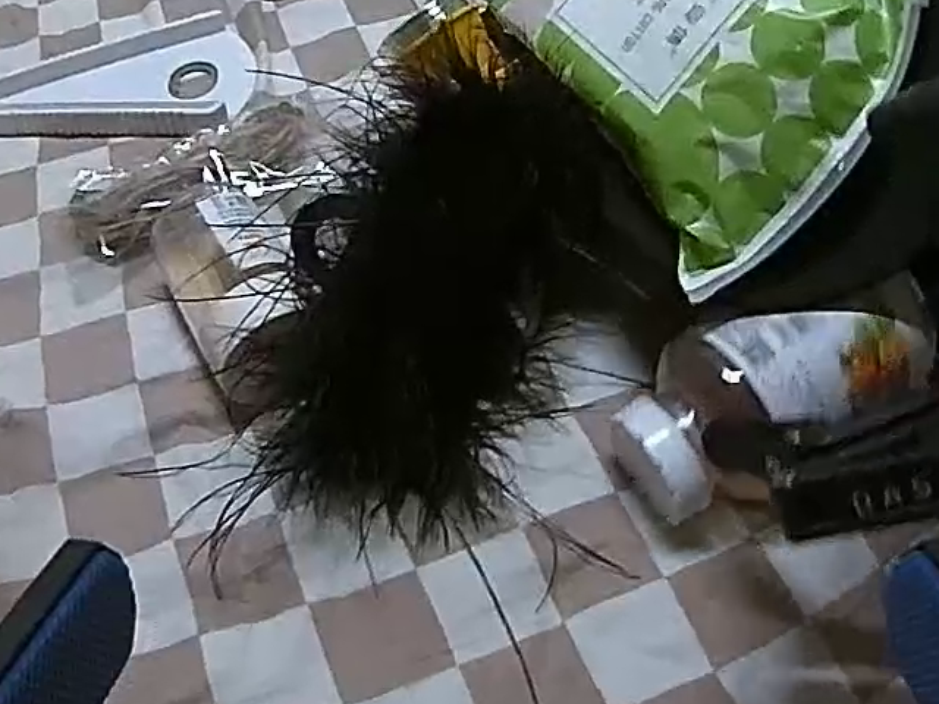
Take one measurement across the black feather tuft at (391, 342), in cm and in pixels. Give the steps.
True size ≈ 18.9 cm
Opposite edges: (252, 490), (599, 121)
Apparent size = √((599 − 252)² + (490 − 121)²) = 507 px
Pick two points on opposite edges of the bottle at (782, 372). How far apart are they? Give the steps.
True size ≈ 10.4 cm
Opposite edges: (631, 482), (868, 311)
Apparent size = √((868 − 631)² + (482 − 311)²) = 292 px
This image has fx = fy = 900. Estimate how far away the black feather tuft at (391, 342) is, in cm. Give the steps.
Depth = focal length × true size ÷ apparent size = 900 × 18.9 ÷ 507 = 33.6 cm
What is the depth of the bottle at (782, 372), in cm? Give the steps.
Depth = focal length × true size ÷ apparent size = 900 × 10.4 ÷ 292 = 32.1 cm
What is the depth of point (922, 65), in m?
0.292
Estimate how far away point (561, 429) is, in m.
0.336
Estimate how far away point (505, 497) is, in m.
0.315
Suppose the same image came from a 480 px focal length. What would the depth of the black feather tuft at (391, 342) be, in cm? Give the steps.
Depth = focal length × true size ÷ apparent size = 480 × 18.9 ÷ 507 = 17.9 cm
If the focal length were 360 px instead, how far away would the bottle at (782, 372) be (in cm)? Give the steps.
Depth = focal length × true size ÷ apparent size = 360 × 10.4 ÷ 292 = 12.8 cm
